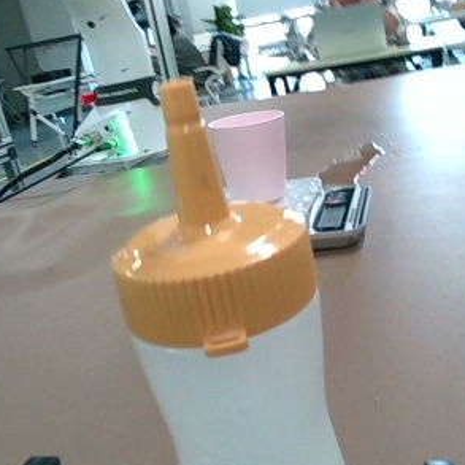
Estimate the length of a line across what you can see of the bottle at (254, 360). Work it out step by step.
True size ~ 4.6 cm
Opposite edges: (149, 384), (320, 345)
Size in the image = sqrt((320 - 149)**2 + (384 - 345)**2) = 175 px
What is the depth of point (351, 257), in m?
0.545
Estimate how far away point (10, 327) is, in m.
0.528
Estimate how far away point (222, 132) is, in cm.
58.4
